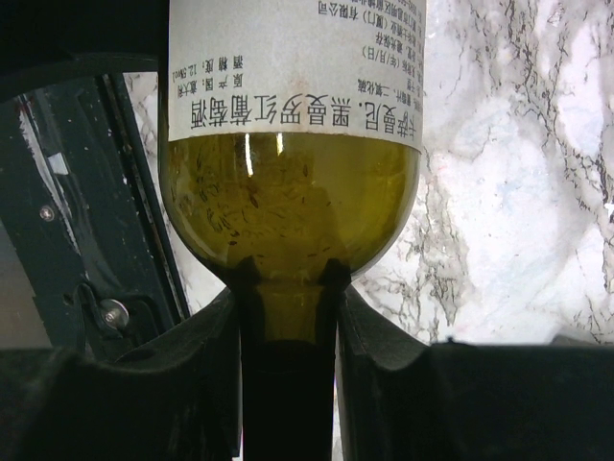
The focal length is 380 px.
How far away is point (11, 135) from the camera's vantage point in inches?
11.18

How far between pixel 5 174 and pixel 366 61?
33.3 cm

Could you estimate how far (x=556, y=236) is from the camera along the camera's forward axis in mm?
252

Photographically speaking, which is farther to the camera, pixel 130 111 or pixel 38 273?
pixel 38 273

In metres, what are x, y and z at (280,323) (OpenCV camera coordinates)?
(-0.008, 0.024, 0.102)

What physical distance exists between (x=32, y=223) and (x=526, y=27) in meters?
0.383

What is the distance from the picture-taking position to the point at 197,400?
2.88 inches

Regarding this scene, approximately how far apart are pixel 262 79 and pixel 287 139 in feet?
0.042

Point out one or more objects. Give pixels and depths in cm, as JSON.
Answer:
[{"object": "shoulder", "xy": [289, 182], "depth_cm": 8.0}]

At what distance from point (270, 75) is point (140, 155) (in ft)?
0.777

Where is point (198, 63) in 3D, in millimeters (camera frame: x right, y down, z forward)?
(-23, -35, 78)

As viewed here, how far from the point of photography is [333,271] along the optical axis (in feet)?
0.306

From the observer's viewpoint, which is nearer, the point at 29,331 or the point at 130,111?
the point at 130,111

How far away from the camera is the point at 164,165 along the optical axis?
0.308 feet

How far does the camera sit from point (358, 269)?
0.099 m

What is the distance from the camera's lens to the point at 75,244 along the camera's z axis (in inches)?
12.10

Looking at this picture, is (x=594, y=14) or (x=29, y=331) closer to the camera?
(x=594, y=14)

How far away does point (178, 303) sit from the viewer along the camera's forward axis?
31.4 cm
